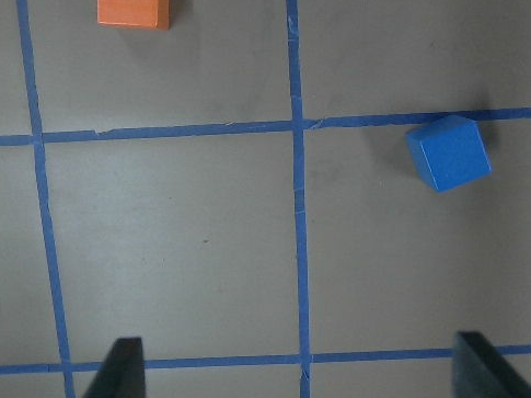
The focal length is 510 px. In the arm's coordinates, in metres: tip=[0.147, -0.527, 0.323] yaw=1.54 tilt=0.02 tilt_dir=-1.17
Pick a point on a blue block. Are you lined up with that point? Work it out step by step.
Blue block: pixel (448, 151)
Where the gripper would land: (276, 182)
Error right in the image ≈ 0.142 m
Error up in the image ≈ 0.032 m
Image right, in the arm's axes = (cos(yaw), sin(yaw)) = (cos(1.54), sin(1.54)) = (0.031, 1.000)
Image up, in the arm's axes = (-sin(yaw), cos(yaw)) = (-1.000, 0.031)
Move = error right × image right + error up × image up = 0.142 × (0.031, 1.000) + 0.032 × (-1.000, 0.031) = (-0.028, 0.143) m
Goal = tip + move = (0.147, -0.527) + (-0.028, 0.143) = (0.119, -0.384) m
Length of the move = √((-0.028)² + 0.143²) = 0.146 m
Lined up (within 0.02 m)? 0.146 ≥ 0.02, so no
